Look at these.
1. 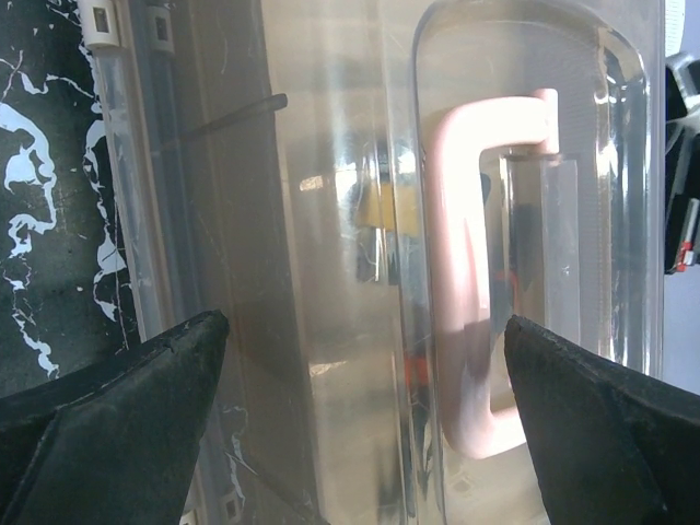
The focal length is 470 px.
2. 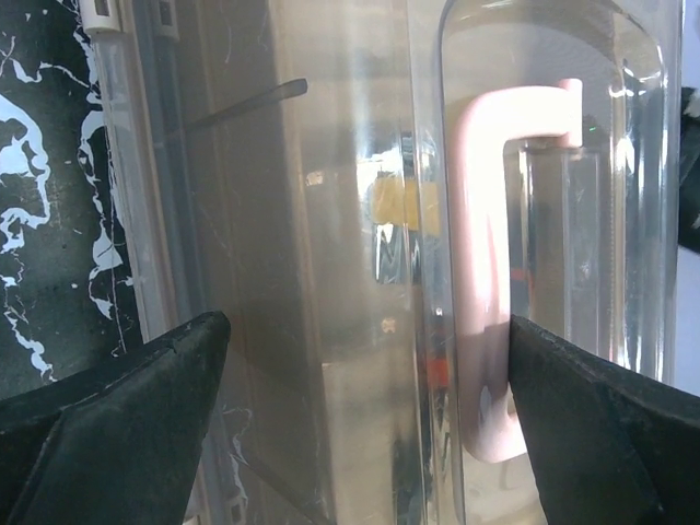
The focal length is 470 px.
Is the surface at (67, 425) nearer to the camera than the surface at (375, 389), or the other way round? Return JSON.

{"value": "surface at (67, 425)"}

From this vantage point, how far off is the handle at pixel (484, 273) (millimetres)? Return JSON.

{"value_mm": 134}

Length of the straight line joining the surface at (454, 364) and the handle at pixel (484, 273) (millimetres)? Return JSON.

{"value_mm": 29}

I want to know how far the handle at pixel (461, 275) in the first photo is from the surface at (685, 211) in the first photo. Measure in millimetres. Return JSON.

{"value_mm": 250}

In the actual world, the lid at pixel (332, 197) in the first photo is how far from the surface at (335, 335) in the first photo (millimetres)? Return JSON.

{"value_mm": 36}

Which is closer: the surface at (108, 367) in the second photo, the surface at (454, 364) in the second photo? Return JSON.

{"value": "surface at (108, 367) in the second photo"}

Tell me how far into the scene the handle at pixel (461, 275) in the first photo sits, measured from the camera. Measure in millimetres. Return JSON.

{"value_mm": 130}

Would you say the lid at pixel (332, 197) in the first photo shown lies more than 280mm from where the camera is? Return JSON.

{"value": false}

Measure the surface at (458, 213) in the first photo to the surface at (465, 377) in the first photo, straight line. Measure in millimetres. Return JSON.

{"value_mm": 47}

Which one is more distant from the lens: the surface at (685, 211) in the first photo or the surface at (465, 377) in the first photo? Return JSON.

{"value": "surface at (685, 211) in the first photo"}

